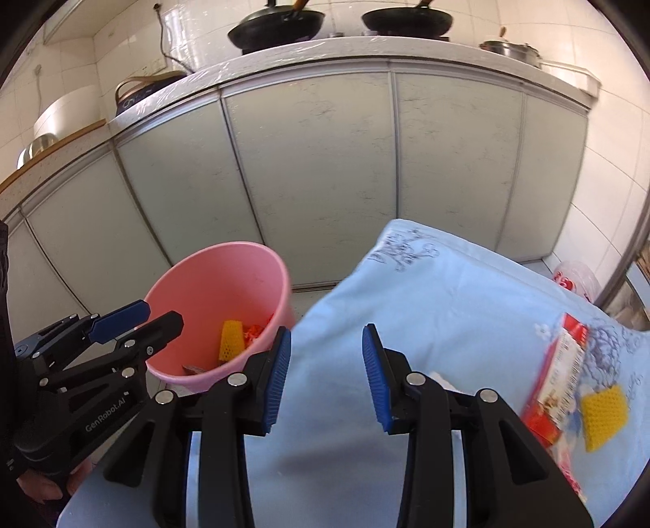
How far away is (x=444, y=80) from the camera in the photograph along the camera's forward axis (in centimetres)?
41.3

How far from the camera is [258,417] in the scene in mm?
64

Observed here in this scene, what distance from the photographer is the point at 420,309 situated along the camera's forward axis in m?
0.24

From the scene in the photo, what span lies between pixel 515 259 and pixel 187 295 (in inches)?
42.54

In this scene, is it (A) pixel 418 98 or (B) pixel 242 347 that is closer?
(B) pixel 242 347

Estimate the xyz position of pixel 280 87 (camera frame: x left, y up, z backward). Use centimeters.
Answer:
(10.1, 40.0, -44.2)

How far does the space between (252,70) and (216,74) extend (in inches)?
3.33

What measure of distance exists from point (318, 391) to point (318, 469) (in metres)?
0.07

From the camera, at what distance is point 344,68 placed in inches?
16.29

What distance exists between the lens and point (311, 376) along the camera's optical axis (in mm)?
203

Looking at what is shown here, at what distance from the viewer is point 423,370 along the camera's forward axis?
0.625ft

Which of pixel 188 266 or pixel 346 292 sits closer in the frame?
pixel 346 292

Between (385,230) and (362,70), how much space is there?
39.5 centimetres

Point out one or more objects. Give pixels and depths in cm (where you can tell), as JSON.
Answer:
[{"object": "yellow foam net", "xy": [603, 416]}, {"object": "light blue tablecloth", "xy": [447, 293], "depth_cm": 24.5}]

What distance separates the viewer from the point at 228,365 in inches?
7.97

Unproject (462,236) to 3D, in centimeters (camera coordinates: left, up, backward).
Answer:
(-44.4, 10.2, -72.5)

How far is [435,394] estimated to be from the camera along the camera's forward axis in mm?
68

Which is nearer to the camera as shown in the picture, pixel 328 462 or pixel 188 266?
pixel 328 462
